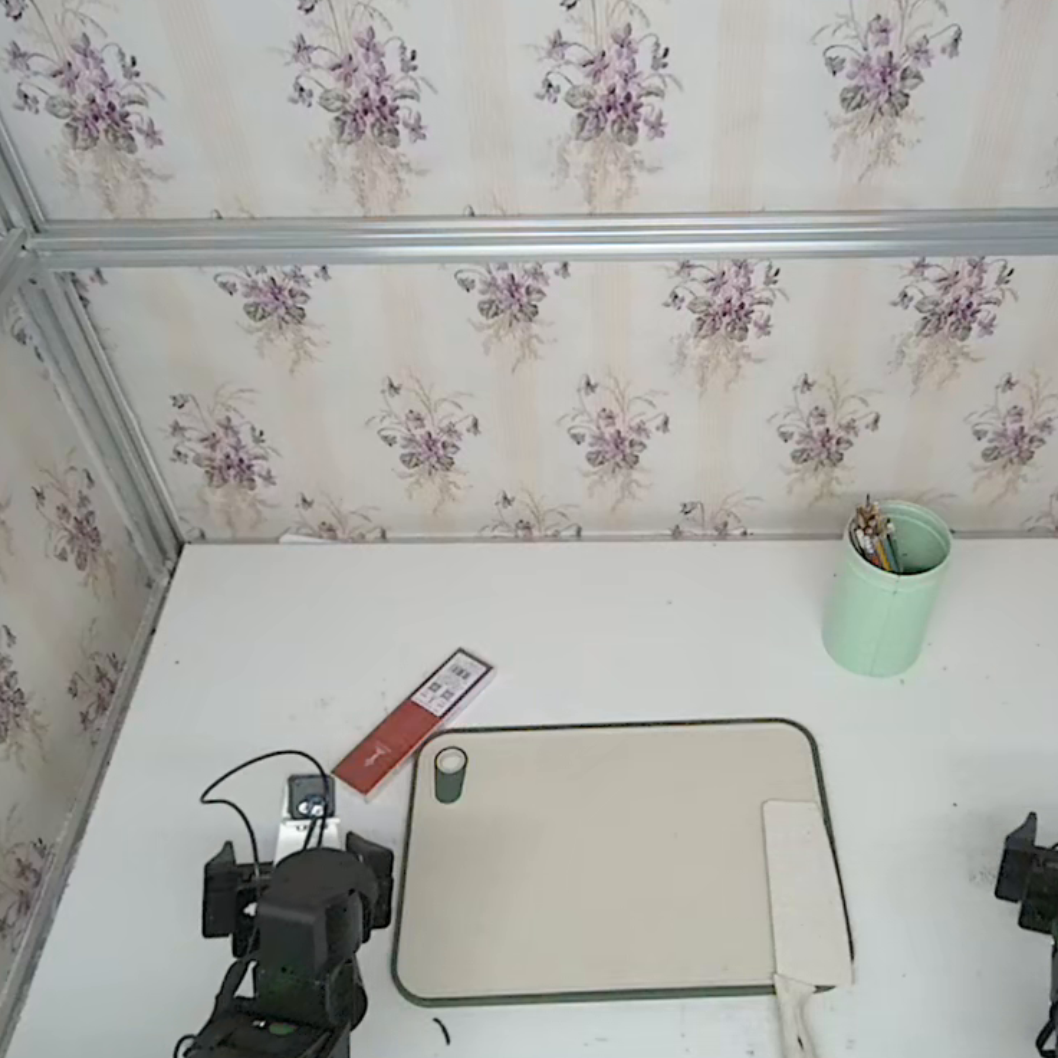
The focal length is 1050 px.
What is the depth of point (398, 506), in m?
1.232
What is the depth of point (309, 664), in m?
1.384
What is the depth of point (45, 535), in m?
1.034
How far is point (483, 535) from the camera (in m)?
1.265
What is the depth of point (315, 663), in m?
1.385
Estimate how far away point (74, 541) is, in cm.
108.3
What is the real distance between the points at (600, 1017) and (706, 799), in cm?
22.4
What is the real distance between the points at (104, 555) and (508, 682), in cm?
46.6
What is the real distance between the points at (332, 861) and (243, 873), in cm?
12.1
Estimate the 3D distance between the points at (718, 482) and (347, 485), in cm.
42.9
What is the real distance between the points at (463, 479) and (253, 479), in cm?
24.2
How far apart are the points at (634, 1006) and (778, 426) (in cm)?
64.0
